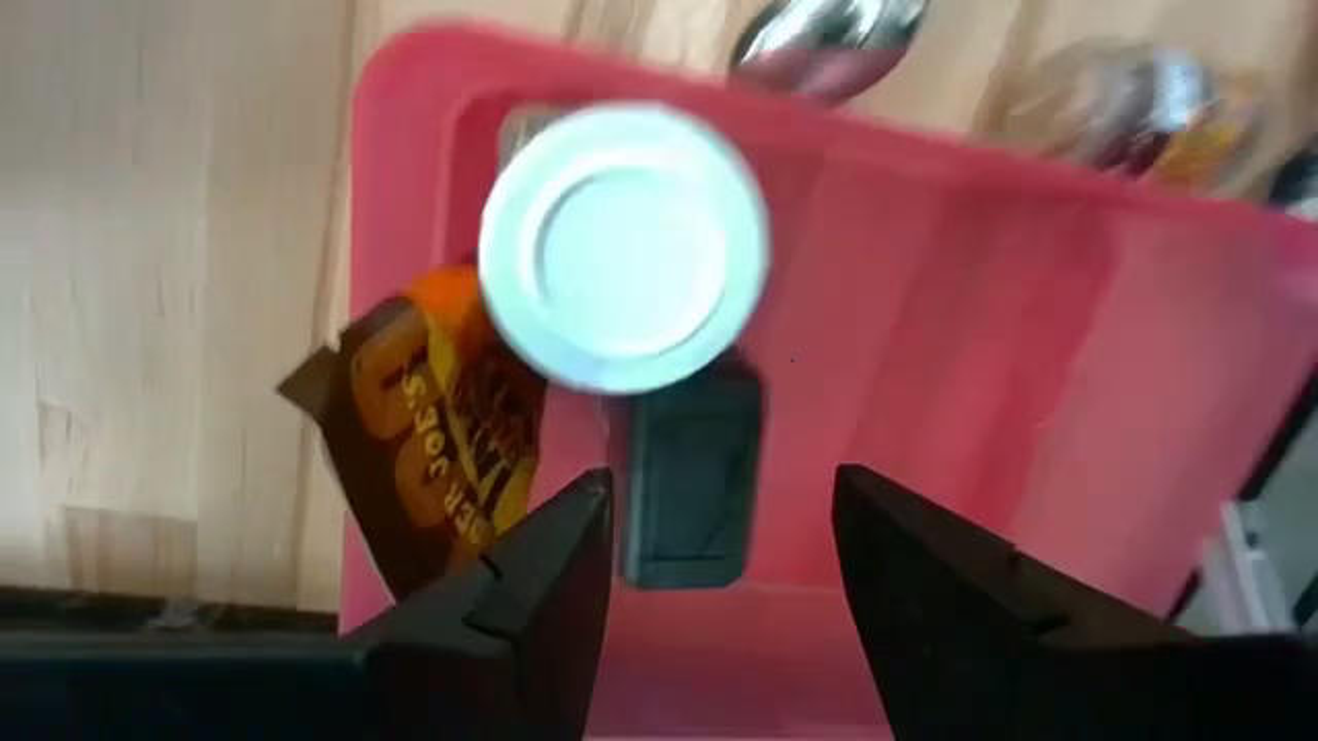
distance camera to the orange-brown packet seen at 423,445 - 0.12 m
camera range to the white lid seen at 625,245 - 0.10 m
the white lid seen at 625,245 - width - 0.04 m
